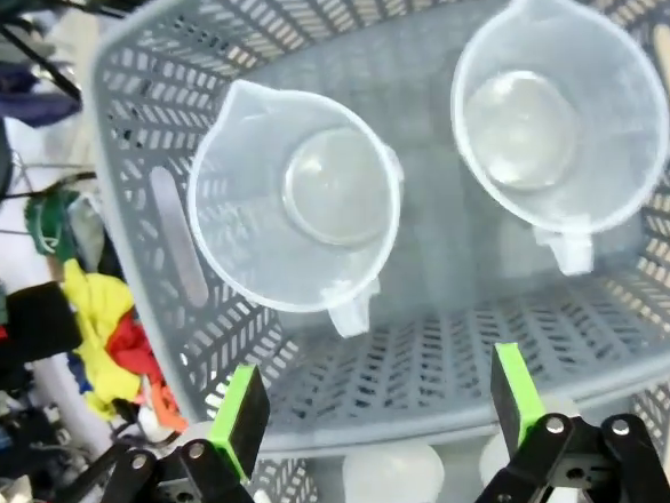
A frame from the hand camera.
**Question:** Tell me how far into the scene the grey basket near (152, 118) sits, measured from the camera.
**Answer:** 22.2 cm, roughly.

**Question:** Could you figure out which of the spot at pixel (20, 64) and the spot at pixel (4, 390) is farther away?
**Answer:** The spot at pixel (20, 64), I'd say.

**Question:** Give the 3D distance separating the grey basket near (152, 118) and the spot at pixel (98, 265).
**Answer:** That's roughly 123.7 cm.

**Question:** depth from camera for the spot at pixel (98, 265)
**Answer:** 124.3 cm.

